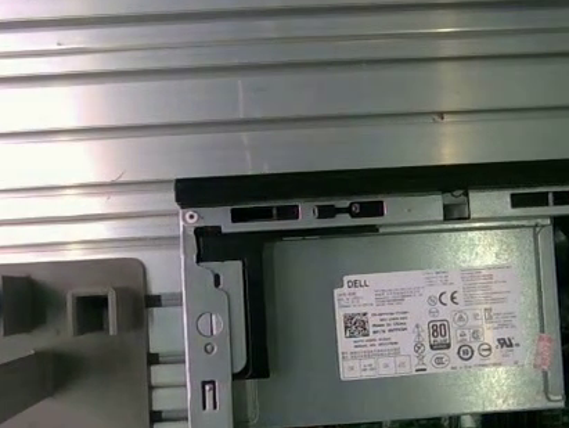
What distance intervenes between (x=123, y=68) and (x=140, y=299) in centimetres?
16.3

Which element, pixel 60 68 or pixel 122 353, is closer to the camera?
pixel 122 353

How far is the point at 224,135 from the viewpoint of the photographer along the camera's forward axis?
15.35 inches

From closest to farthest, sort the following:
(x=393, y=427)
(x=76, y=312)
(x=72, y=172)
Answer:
(x=76, y=312) < (x=393, y=427) < (x=72, y=172)

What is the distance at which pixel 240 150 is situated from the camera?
0.39 meters

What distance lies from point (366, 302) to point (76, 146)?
25.3 centimetres

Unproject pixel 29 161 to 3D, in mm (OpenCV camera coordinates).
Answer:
(-178, -37, 379)

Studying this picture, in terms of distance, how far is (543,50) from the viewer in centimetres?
41.2

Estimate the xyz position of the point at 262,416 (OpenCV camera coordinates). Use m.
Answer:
(-0.009, 0.082, 0.215)

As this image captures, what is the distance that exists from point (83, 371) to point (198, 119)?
19.1 centimetres

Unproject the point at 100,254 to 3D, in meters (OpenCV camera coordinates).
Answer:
(-0.128, 0.028, 0.374)

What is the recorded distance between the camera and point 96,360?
0.36 metres

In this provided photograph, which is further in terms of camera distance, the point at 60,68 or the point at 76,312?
the point at 60,68

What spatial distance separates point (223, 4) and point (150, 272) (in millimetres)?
196

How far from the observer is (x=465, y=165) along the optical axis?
0.22 meters

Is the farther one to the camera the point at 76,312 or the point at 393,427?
the point at 393,427

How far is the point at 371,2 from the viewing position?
0.41 metres

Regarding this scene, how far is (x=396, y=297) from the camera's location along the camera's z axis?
225mm

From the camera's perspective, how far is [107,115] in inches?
15.20

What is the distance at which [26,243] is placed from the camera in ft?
1.22

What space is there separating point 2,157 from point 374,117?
0.26 meters

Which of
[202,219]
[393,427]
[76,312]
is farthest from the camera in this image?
[393,427]

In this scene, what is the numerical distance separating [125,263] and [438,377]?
0.755ft
